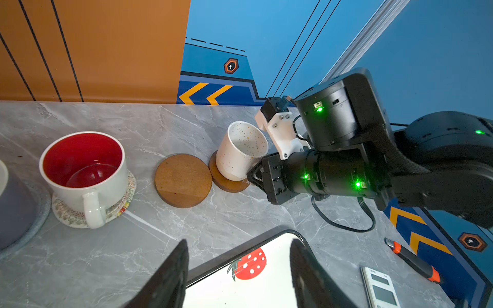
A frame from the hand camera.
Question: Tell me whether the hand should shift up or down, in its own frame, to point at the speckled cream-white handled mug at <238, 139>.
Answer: down

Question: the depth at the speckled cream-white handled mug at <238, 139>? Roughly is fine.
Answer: roughly 39 cm

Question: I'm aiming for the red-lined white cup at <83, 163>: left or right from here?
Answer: left

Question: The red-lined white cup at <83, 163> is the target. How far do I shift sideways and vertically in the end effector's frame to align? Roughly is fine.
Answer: left 24 cm, then down 5 cm

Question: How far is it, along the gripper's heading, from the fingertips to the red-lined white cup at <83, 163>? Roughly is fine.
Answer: roughly 17 cm

